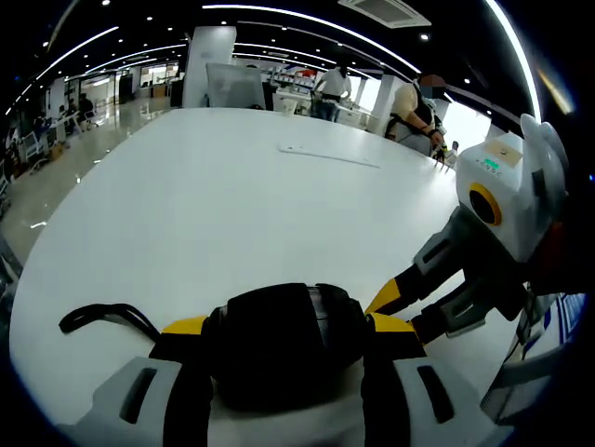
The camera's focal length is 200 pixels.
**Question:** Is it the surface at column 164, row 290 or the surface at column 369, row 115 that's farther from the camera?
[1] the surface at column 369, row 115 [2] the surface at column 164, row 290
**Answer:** [1] the surface at column 369, row 115

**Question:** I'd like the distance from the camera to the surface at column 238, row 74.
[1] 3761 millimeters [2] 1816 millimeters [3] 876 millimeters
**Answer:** [3] 876 millimeters

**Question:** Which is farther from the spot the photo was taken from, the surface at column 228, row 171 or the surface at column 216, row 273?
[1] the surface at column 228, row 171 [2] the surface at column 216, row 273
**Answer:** [1] the surface at column 228, row 171

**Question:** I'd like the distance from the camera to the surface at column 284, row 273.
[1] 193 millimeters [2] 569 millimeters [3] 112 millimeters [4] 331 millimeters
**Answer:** [1] 193 millimeters

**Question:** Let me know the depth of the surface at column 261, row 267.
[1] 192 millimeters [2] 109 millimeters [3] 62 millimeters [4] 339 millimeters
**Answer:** [1] 192 millimeters

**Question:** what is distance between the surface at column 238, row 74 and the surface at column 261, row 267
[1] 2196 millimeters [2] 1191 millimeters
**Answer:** [2] 1191 millimeters

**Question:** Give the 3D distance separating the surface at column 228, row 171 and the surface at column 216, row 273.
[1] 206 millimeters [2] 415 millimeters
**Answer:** [1] 206 millimeters

